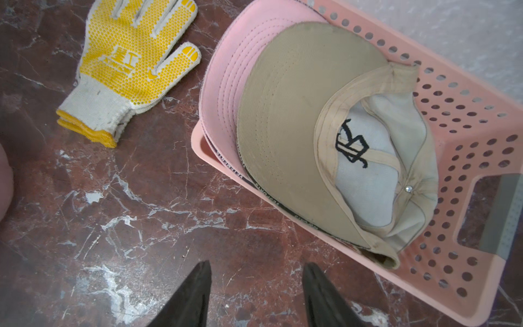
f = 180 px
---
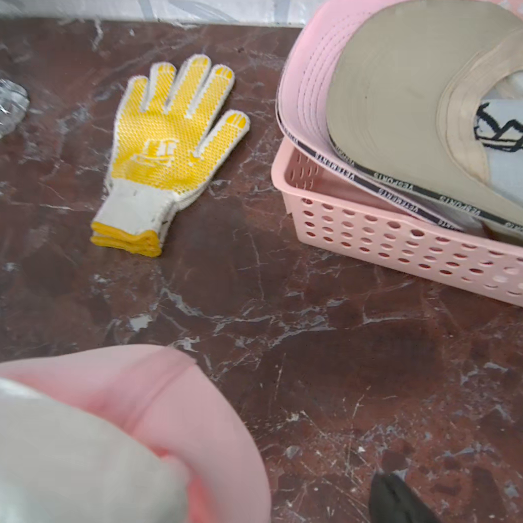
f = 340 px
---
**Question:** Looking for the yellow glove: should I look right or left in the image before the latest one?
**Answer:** Left.

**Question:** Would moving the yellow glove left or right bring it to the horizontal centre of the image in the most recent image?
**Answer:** Right.

